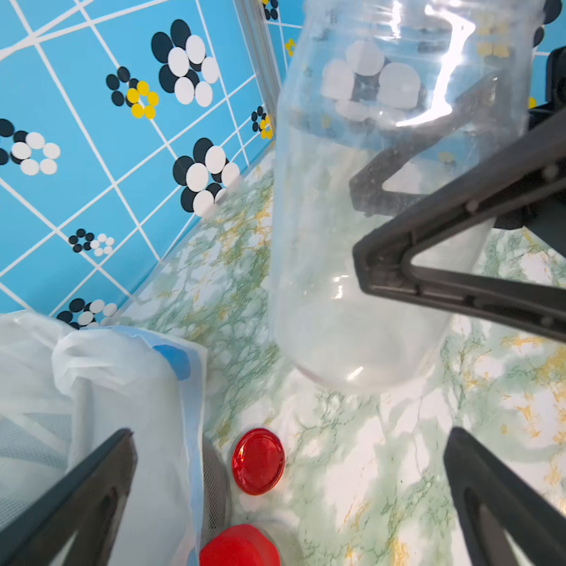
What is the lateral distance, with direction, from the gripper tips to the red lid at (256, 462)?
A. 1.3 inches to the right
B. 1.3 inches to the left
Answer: B
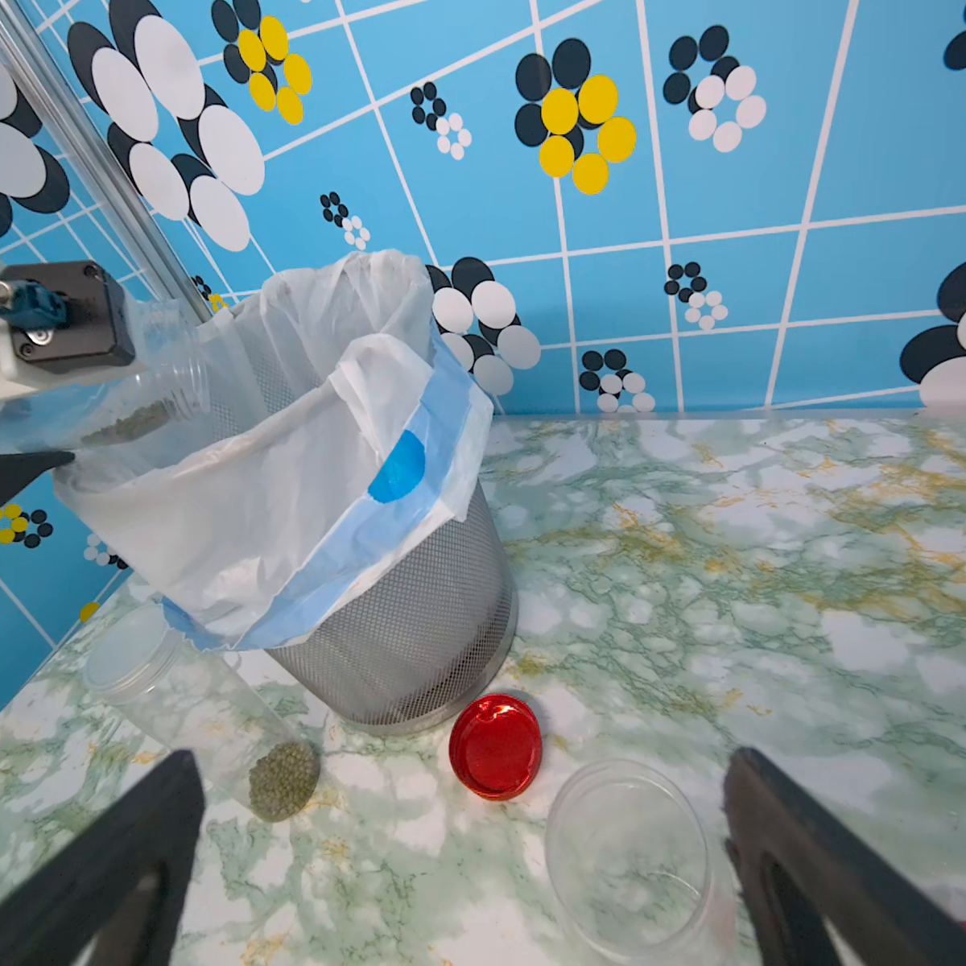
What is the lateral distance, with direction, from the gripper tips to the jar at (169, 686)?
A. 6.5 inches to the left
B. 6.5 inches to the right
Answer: A
